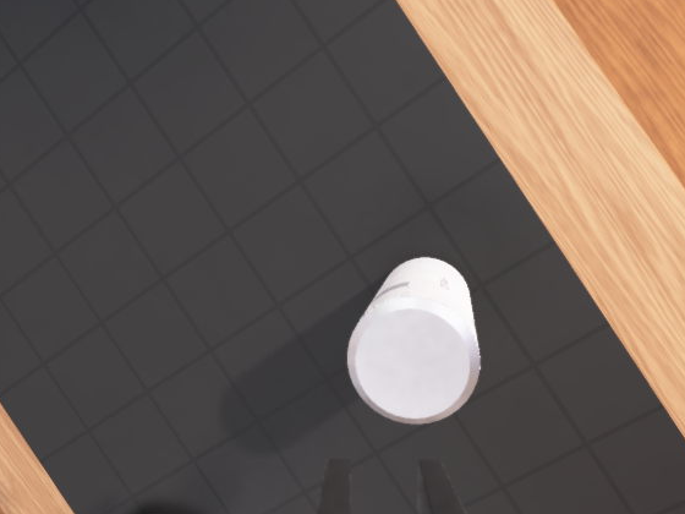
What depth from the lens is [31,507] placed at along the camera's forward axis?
0.441 m

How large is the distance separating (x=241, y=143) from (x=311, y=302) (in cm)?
10.9

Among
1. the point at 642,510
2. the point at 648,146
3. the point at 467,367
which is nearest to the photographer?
the point at 467,367

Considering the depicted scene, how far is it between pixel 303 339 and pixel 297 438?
0.068 meters

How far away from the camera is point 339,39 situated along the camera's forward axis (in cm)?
36.2

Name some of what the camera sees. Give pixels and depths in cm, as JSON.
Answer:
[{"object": "can", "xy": [416, 344], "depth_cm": 23.9}]

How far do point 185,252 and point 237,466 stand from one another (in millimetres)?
149

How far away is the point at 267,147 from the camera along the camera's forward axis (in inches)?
14.84

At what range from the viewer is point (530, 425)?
1.213ft

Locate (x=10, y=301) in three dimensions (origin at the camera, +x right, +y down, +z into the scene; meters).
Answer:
(-0.235, 0.032, 0.422)

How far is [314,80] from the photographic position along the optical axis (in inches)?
14.44

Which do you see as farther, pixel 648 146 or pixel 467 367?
pixel 648 146

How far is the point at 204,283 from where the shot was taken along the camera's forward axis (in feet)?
1.296

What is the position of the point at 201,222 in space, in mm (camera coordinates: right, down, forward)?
(-91, -23, 390)

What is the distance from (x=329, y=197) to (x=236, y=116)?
0.077m

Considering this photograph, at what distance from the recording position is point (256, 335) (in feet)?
1.291

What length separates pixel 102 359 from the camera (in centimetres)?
41.5

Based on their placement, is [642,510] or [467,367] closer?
[467,367]
